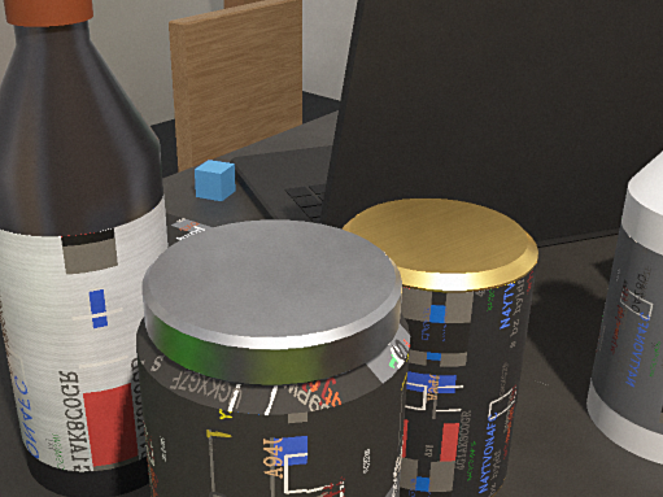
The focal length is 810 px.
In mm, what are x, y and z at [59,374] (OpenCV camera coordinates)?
(-104, 48, 302)

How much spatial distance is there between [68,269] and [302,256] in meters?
0.093

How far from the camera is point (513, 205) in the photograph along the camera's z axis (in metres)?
0.509

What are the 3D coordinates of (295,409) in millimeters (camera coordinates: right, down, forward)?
(-10, 42, 210)

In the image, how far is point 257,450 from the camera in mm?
215

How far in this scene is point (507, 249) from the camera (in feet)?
0.981

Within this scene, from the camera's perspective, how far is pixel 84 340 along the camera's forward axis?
0.297 metres

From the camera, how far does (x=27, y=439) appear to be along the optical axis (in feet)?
1.080

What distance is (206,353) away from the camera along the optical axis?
0.208m

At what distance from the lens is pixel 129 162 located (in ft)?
0.921

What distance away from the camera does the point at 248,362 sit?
0.676 ft

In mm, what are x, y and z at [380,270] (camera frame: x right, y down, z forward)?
(14, 6, 239)

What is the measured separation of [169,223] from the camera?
1.737ft

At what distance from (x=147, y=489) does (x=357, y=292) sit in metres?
0.165

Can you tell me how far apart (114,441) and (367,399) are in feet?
0.474
